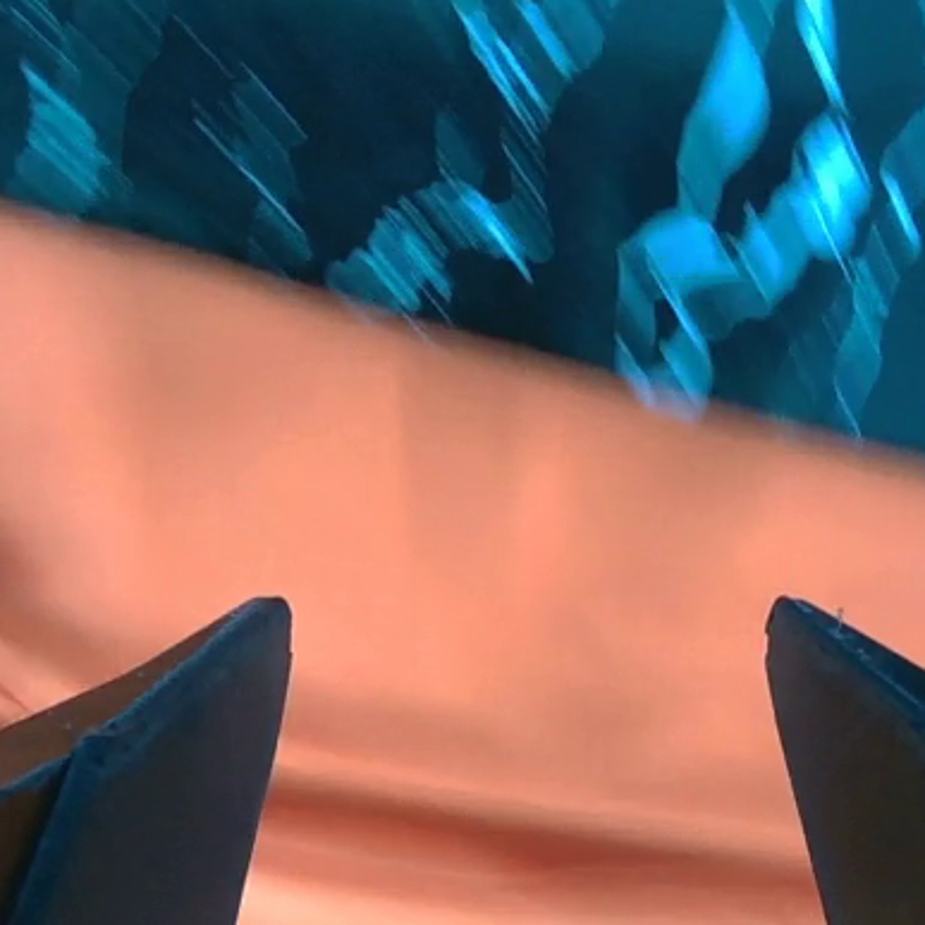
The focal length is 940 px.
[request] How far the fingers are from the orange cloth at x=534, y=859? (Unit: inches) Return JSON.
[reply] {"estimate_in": 4.5}
